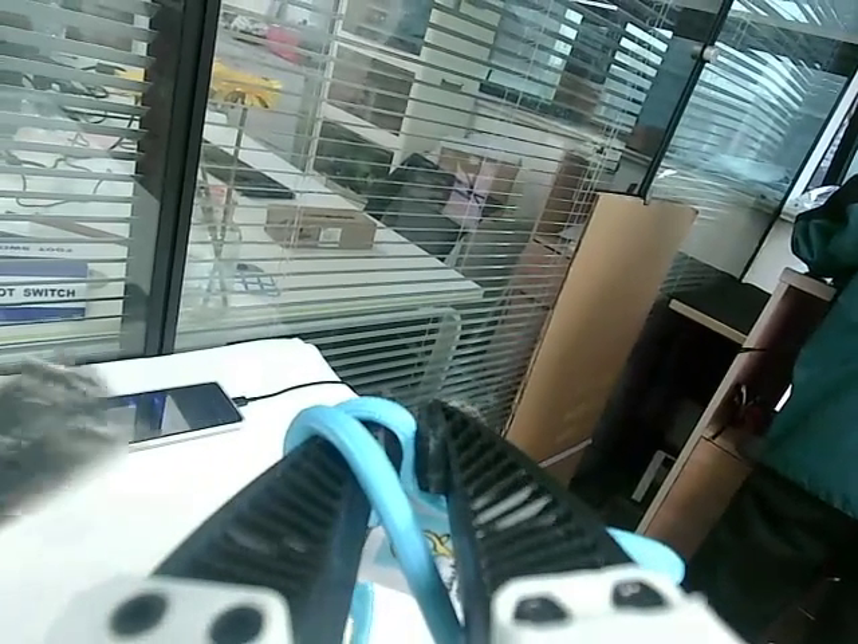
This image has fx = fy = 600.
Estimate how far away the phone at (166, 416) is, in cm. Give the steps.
True size ≈ 11.3 cm
Opposite edges: (121, 423), (235, 406)
Apparent size = sqrt((235 - 121)^2 + (423 - 406)^2) = 115 px
Depth = focal length * true size / apparent size = 600 * 11.3 / 115 = 59.0 cm
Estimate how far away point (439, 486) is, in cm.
11.8
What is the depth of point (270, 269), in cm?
85.6
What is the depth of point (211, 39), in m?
0.61
